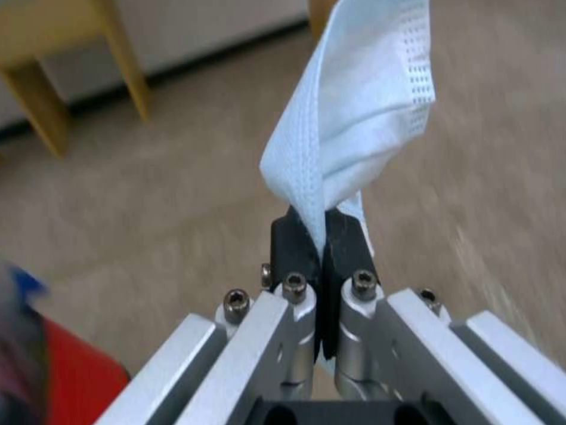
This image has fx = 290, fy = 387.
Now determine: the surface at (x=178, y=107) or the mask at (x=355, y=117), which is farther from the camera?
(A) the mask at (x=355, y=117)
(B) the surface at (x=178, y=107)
B

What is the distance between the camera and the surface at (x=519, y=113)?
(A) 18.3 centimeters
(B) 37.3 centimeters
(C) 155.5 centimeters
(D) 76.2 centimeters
D

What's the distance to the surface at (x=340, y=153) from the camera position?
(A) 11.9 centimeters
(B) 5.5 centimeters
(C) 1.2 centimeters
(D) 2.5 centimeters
A

